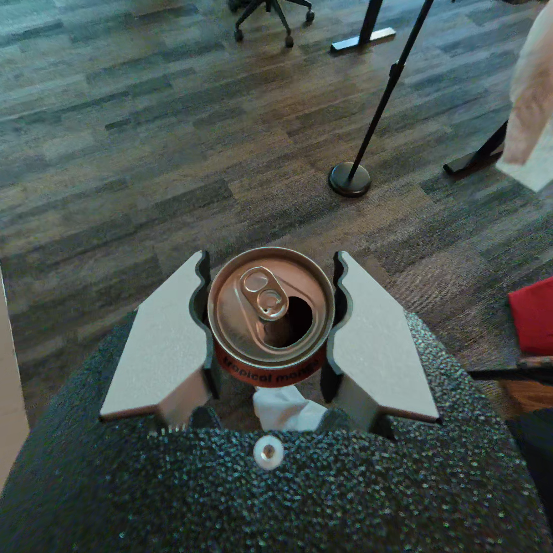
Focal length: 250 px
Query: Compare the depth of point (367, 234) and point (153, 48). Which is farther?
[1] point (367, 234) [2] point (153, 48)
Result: [2] point (153, 48)
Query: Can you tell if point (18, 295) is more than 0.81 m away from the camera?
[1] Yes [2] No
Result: [1] Yes
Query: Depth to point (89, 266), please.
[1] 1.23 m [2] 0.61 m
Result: [1] 1.23 m
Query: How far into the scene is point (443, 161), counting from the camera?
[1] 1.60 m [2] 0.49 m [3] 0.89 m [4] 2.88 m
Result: [1] 1.60 m
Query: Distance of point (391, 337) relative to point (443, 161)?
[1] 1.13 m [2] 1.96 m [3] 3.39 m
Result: [2] 1.96 m
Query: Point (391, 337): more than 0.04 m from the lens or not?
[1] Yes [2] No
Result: [1] Yes
